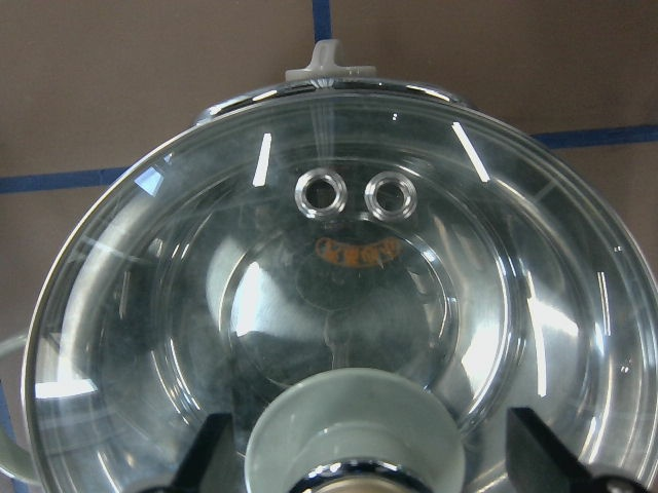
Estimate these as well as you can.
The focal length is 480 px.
How much should the end effector move right or left, up or down, and forward or back to get to the lid? -> Left by 3cm, up by 3cm, forward by 10cm.
